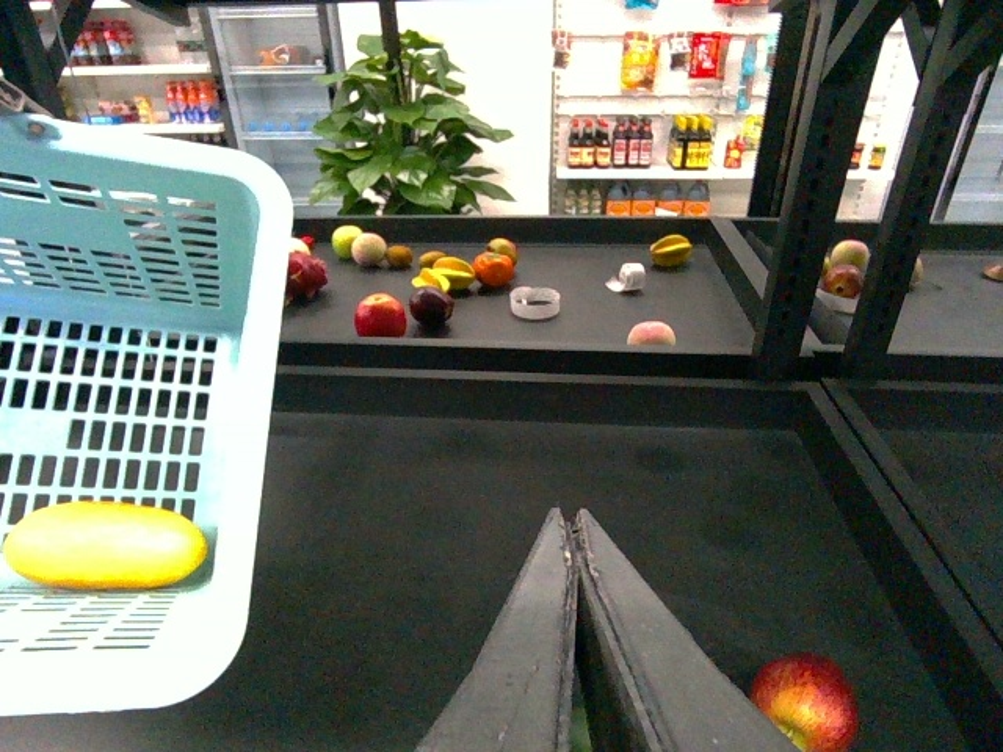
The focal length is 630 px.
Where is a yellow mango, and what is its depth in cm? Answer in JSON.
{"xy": [79, 544], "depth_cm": 39.5}
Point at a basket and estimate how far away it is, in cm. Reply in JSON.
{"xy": [144, 243], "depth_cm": 40.1}
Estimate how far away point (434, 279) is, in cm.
127.0
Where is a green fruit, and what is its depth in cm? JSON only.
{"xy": [347, 234], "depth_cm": 148.9}
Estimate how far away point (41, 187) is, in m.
0.35
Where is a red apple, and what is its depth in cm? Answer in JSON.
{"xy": [381, 317], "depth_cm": 109.4}
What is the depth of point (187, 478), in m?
0.48
